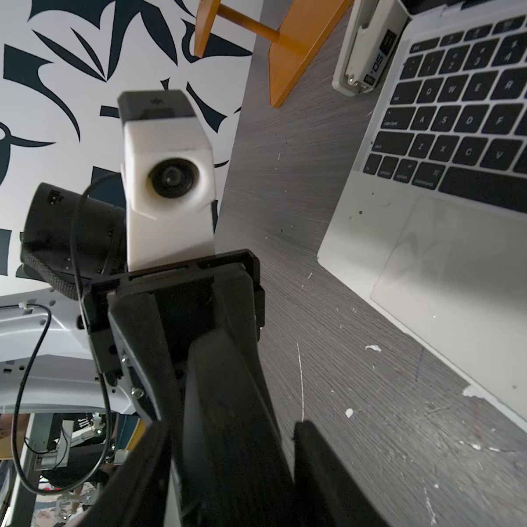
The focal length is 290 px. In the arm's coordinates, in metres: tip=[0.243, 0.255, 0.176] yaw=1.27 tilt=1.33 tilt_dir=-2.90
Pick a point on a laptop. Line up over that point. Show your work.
Laptop: pixel (499, 235)
Where the gripper would land: (517, 440)
Offset right in the image ≈ 0.034 m (measured in the arm's xy plane; from this camera angle, the point appears left of the landing spot)
Offset up in the image ≈ 0.099 m
Image right, in the arm's axes = (cos(yaw), sin(yaw)) = (cos(1.27), sin(1.27)) = (0.296, 0.955)
Image up, in the arm's axes = (-sin(yaw), cos(yaw)) = (-0.955, 0.296)
Move = offset right × image right + offset up × image up = 0.034 × (0.296, 0.955) + 0.099 × (-0.955, 0.296) = (-0.084, 0.062) m
Target = tip + move = (0.243, 0.255) + (-0.084, 0.062) = (0.159, 0.317) m
Length of the move = √((-0.084)² + 0.062²) = 0.104 m
Lined up already (within 0.02 m)? 0.104 ≥ 0.02, so no
